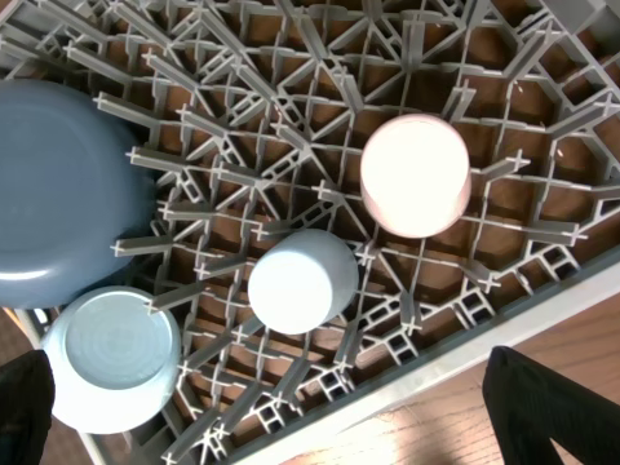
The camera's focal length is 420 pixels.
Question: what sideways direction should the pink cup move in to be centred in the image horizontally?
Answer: left

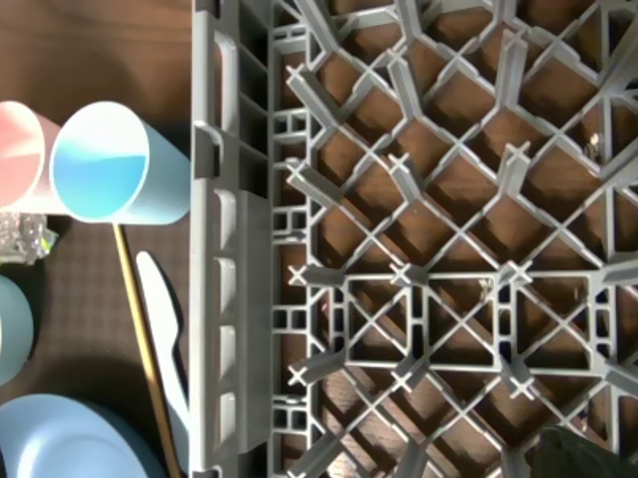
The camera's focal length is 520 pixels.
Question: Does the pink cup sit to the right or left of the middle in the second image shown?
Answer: left

